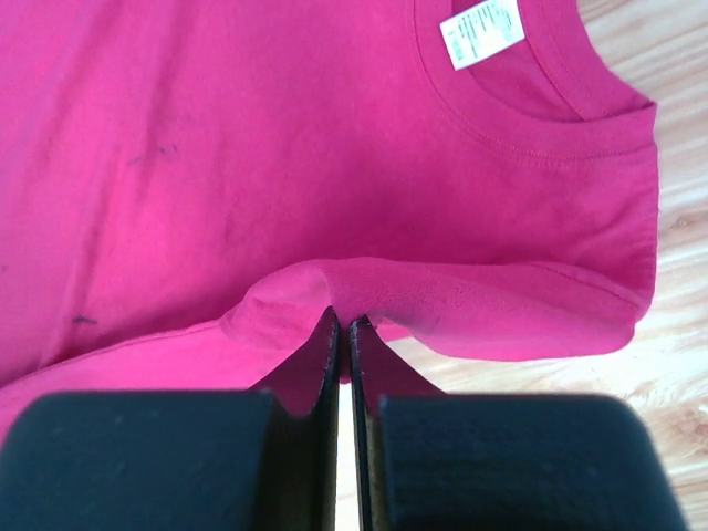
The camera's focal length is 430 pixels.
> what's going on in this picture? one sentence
A dark two-fingered gripper is at the edge of a bright pink shirt lying on a light wood-grain surface.
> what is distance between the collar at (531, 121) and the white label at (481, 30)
about 5.5cm
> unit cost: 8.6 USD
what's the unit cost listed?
8.6 USD
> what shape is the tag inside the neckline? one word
Rectangular
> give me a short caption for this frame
Gripper holding a pink shirt
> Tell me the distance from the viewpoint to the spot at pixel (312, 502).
about 6.5cm
